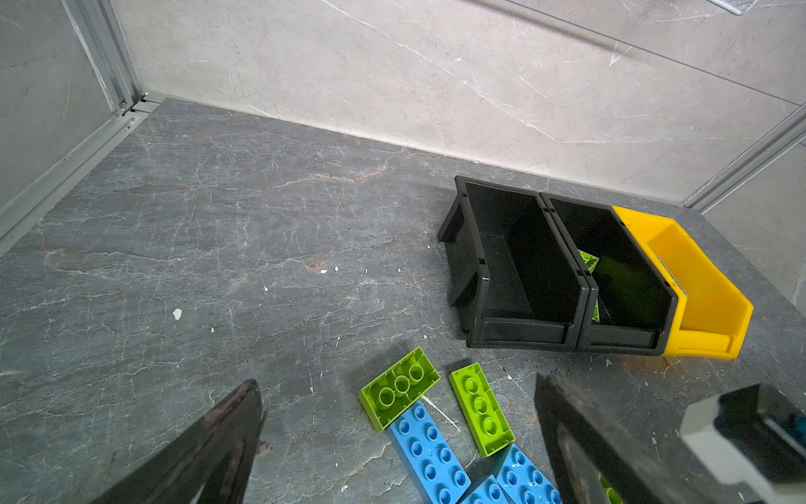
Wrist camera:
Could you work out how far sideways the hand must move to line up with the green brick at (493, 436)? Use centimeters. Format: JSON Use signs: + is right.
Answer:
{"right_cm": 7.9}
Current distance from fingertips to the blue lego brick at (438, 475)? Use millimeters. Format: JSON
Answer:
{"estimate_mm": 157}
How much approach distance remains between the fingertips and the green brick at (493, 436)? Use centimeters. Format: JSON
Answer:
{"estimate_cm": 8.3}
